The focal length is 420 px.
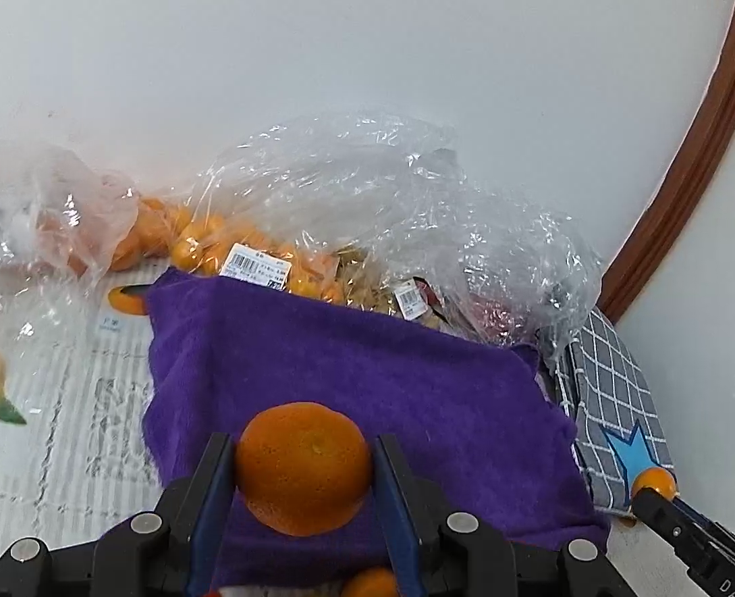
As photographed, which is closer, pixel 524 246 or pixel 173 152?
pixel 173 152

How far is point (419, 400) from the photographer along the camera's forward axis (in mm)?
351

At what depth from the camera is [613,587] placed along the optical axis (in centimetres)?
5.2

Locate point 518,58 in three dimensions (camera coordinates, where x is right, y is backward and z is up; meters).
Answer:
(0.189, -0.413, 0.285)

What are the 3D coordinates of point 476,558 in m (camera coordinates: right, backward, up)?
(0.022, -0.063, -0.046)

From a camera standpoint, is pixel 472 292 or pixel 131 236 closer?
pixel 131 236

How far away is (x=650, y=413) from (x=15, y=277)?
754 mm

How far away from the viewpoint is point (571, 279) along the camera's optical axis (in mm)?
427

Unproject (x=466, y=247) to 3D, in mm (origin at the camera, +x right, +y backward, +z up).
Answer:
(113, -462, 58)

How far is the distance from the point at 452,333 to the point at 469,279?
0.243 feet

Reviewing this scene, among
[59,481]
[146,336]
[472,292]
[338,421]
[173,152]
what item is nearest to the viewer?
[338,421]

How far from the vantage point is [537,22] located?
15.22 inches

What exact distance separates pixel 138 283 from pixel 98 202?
7.9 cm

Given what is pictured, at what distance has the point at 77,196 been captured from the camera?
0.252 m

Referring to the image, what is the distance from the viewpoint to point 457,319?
0.435 m

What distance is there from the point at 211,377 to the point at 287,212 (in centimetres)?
20.2

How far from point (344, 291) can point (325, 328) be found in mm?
65

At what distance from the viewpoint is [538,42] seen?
1.326ft

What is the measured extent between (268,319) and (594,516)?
0.322 metres

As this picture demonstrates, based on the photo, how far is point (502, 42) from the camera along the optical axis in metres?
0.396

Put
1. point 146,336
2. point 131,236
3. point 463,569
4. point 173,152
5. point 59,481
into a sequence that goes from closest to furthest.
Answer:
point 463,569, point 59,481, point 146,336, point 131,236, point 173,152

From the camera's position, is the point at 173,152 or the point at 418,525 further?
the point at 173,152

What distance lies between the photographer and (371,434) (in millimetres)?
296
